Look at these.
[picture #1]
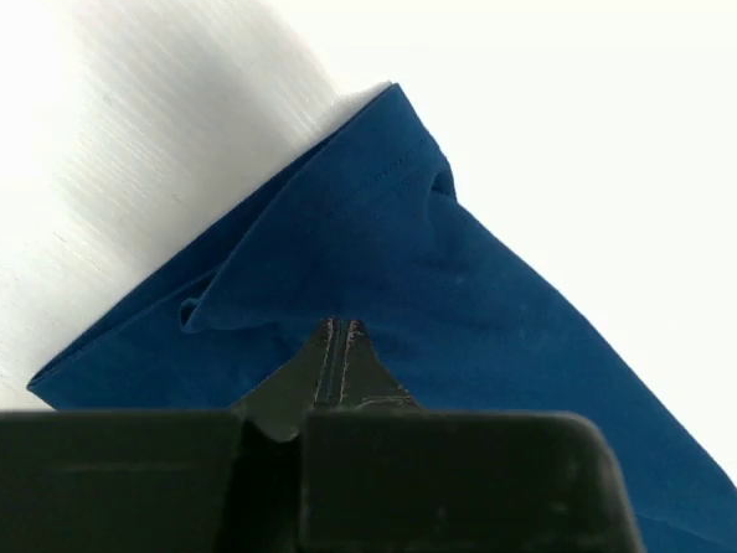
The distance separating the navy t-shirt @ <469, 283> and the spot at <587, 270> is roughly 51 millimeters.
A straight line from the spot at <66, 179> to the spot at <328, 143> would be 91 millimeters long.
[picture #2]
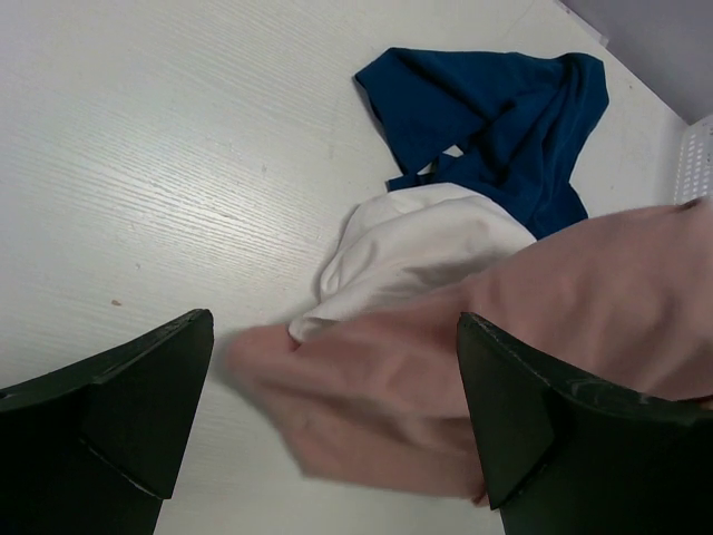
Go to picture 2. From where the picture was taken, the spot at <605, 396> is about 76 millimeters away.
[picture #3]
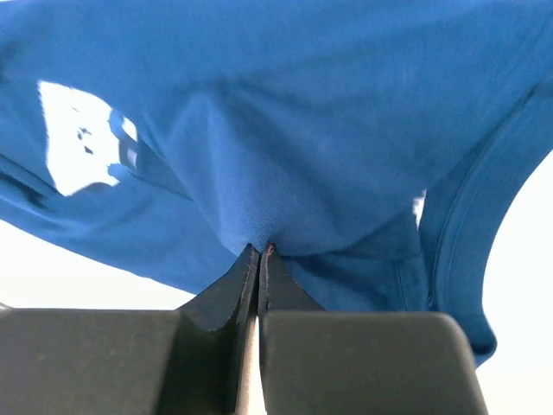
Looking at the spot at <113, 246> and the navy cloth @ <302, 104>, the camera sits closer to the navy cloth @ <302, 104>.
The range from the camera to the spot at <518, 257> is 180 millimeters.
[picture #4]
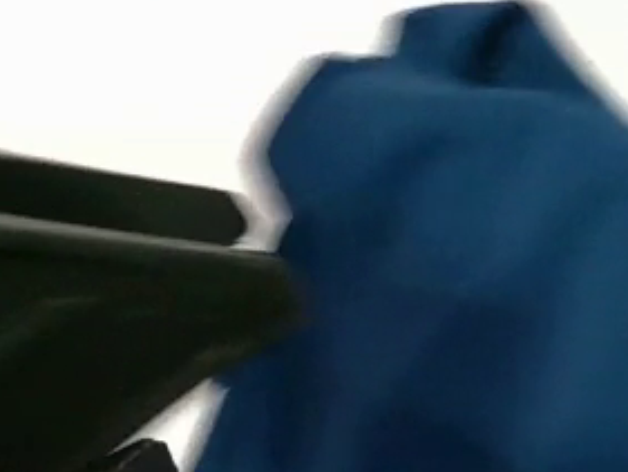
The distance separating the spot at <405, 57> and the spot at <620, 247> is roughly 99 millimeters.
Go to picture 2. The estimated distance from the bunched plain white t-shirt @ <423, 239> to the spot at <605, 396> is 289 millimeters.
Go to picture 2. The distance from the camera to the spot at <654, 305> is 238 millimeters.
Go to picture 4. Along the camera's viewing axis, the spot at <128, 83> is 430 millimeters out.
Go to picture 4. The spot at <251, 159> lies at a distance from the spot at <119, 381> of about 208 millimeters.
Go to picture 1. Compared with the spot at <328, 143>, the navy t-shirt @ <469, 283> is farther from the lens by 25 millimeters.
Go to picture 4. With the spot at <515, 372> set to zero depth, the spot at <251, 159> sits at 149 millimeters.
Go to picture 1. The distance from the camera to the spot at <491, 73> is 158 millimeters.
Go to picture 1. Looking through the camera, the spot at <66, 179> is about 163 millimeters away.
